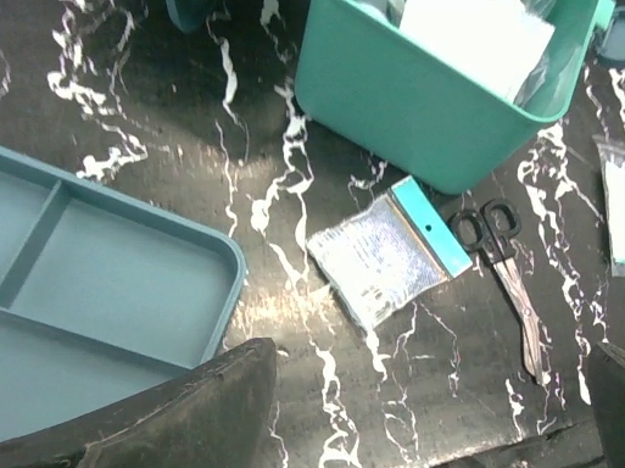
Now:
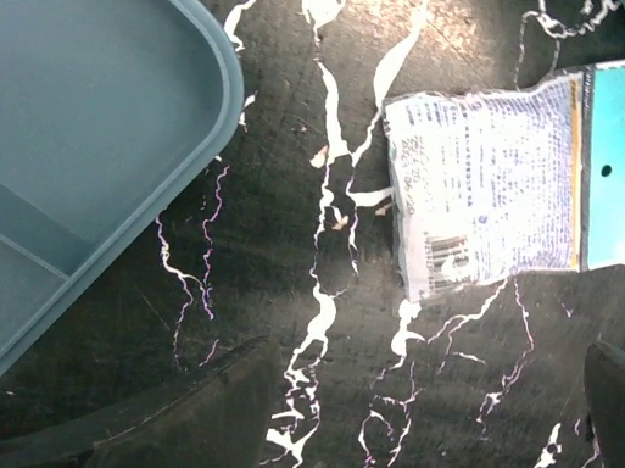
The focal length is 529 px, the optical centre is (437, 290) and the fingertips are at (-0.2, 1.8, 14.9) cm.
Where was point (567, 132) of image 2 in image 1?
[395, 218]
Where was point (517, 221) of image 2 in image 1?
[396, 265]
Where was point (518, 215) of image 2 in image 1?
[394, 262]
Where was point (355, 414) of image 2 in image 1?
[377, 420]
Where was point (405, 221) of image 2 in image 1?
[341, 289]
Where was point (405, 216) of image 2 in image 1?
[341, 287]
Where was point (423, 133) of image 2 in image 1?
[328, 248]
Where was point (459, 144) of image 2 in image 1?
[347, 243]
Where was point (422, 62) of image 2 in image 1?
[313, 221]
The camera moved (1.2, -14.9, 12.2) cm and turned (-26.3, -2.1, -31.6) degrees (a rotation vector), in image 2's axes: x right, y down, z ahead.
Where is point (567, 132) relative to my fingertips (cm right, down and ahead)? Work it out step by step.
Same point in image 1: (395, 218)
Lens distortion: small
Without the rotation = (395, 218) rotated by (26.3, 2.1, 31.6) degrees = (535, -62)
Shift in y = -62 - 132 = -194 px
Pixels from centre = -62 - 290 = -352 px
Depth = (focal length * move down - pixels from centre * move ahead) / shift = (529 * (-14.9) - (-352) * 12.2) / (-194) = (-7882.1 - (-4294.4)) / (-194) = -3587.7 / (-194) = 18.5 cm
Right of the camera = (x - centre x) * depth / focal length = (567 - 437) * 18.5 / 529 = 4.5 cm
Down from the camera = (y - centre y) * depth / focal length = (132 - 290) * 18.5 / 529 = -5.5 cm
From the fingertips = (right, down, depth) - fingertips = (4.5, -5.5, 18.5) - (-0.2, 1.8, 14.9) = (4.7, -7.3, 3.6) cm
Between the fingers? no
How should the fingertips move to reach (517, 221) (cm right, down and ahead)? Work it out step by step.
Same point in image 1: (396, 265)
Lens distortion: small
Without the rotation = (396, 265) rotated by (26.3, 2.1, 31.6) degrees = (505, -5)
Shift in y = -5 - 221 = -226 px
Pixels from centre = -5 - 290 = -295 px
Depth = (focal length * move down - pixels from centre * move ahead) / shift = (529 * (-14.9) - (-295) * 12.2) / (-226) = (-7882.1 - (-3599)) / (-226) = -4283.1 / (-226) = 19.0 cm
Right of the camera = (x - centre x) * depth / focal length = (517 - 437) * 19.0 / 529 = 2.9 cm
Down from the camera = (y - centre y) * depth / focal length = (221 - 290) * 19.0 / 529 = -2.5 cm
From the fingertips = (right, down, depth) - fingertips = (2.9, -2.5, 19.0) - (-0.2, 1.8, 14.9) = (3.1, -4.3, 4.1) cm
Between the fingers? no
